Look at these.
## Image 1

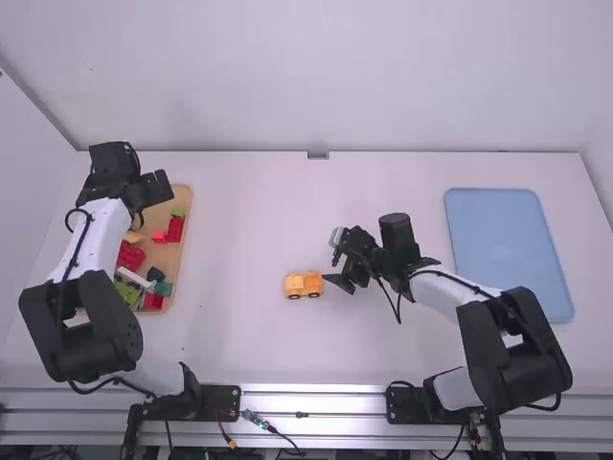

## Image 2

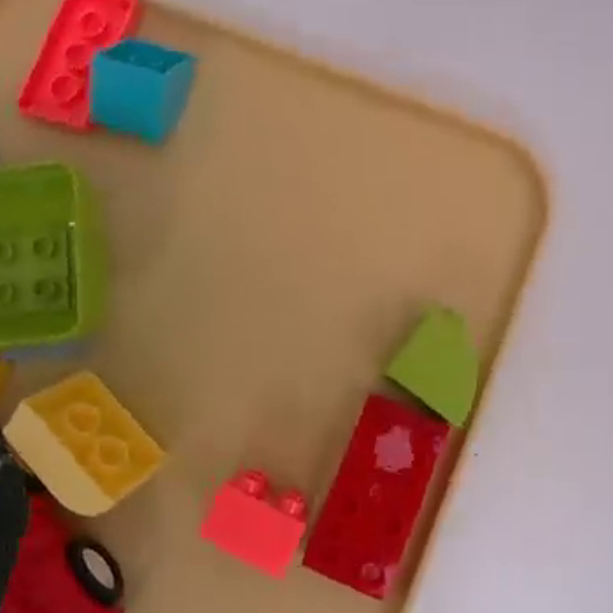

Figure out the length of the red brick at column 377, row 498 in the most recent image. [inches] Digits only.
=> 2.6
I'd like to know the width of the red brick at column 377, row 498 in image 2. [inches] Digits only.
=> 1.3
